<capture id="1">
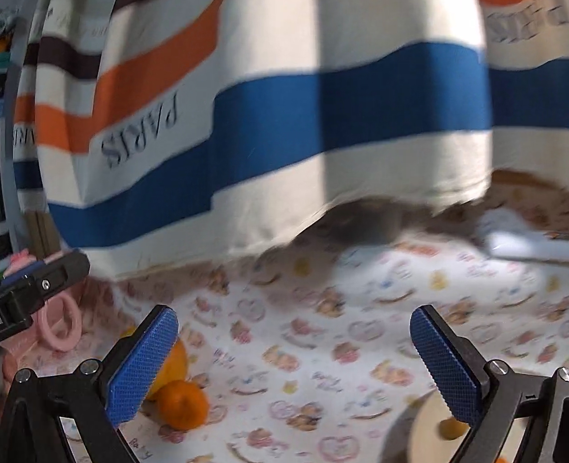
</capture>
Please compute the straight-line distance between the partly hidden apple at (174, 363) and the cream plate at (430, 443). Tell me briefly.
Around 0.252 m.
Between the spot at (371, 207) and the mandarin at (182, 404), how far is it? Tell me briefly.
About 0.258 m.
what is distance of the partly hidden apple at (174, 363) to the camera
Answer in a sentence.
I'd say 0.244 m.
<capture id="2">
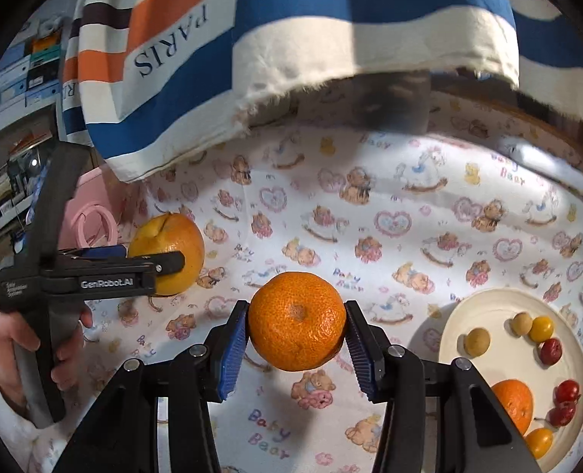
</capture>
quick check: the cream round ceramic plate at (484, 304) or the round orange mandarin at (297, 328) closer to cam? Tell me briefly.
The round orange mandarin.
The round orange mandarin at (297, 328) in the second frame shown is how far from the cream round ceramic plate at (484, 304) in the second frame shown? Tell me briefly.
roughly 0.190 m
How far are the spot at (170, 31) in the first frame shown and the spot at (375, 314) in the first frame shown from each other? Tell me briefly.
Somewhere around 0.370 m.
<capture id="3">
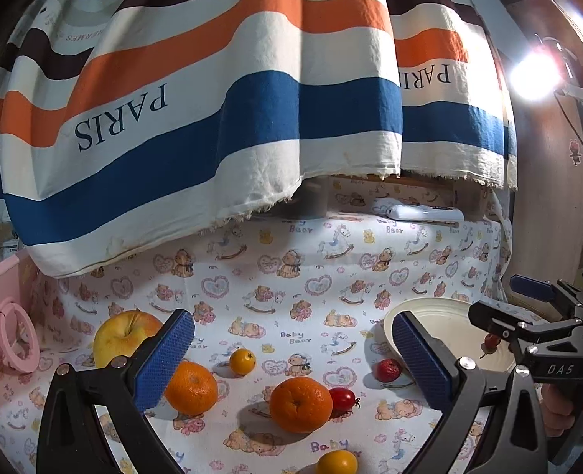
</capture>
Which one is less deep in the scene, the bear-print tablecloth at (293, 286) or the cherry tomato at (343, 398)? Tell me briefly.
The cherry tomato, it seems.
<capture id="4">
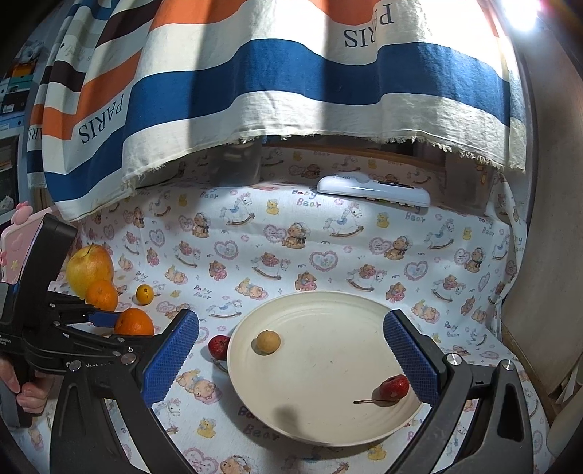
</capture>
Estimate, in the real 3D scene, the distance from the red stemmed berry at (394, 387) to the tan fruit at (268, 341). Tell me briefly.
Approximately 0.123 m.
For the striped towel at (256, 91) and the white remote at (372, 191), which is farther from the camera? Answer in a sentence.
I'd go with the white remote.
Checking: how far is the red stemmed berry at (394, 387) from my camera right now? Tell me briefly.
Close to 0.142 m.
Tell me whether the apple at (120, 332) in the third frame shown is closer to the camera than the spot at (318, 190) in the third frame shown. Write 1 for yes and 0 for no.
1
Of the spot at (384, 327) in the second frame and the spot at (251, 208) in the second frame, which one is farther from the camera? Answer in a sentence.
The spot at (251, 208) in the second frame lies farther out.
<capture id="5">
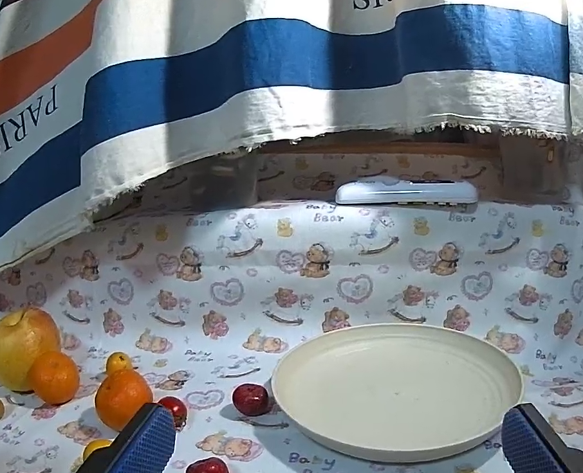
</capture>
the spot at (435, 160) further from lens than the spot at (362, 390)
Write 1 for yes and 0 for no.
1
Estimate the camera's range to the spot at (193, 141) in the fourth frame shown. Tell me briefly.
0.225 m from the camera.
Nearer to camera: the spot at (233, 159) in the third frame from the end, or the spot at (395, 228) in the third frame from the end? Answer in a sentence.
The spot at (233, 159) in the third frame from the end is in front.
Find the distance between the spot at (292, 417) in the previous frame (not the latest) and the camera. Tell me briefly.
Somewhere near 0.138 m.
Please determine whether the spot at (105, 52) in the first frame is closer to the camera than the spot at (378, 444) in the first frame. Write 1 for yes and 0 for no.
0
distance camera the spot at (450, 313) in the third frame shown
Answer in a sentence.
It's about 0.295 m away.
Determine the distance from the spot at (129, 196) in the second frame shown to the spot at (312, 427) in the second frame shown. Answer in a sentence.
It's about 0.504 m.
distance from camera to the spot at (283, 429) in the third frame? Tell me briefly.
Estimated at 0.148 m.
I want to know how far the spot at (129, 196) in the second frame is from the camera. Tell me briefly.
About 0.403 m from the camera.
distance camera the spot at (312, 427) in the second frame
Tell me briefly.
Around 0.113 m.
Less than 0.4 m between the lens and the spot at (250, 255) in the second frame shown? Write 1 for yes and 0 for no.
1
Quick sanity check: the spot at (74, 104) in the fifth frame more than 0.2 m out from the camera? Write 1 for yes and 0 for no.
1
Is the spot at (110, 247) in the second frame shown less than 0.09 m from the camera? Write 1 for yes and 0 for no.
0
